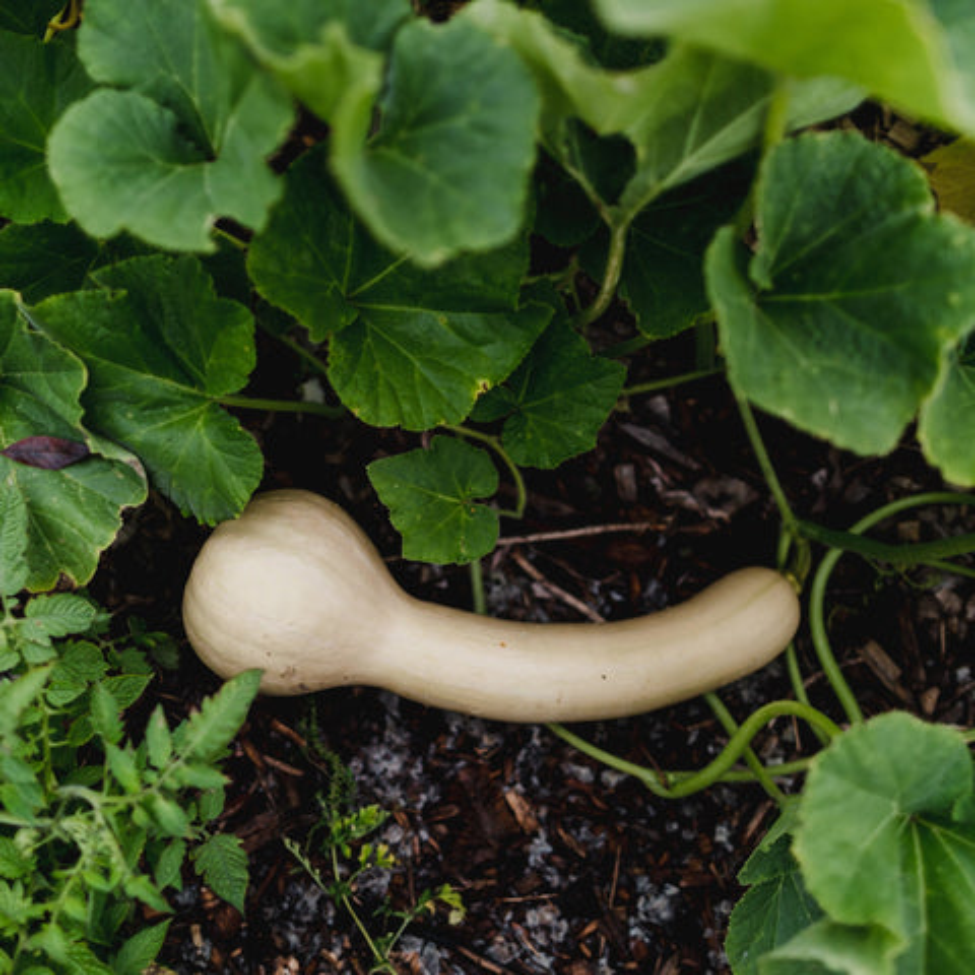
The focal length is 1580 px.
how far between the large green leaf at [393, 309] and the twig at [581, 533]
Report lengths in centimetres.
About 23.3 cm, straight-line.

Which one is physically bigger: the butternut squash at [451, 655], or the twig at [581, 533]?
my pick is the butternut squash

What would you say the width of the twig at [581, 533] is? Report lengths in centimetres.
Probably around 0.5 cm.

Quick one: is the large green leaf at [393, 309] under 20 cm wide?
Yes

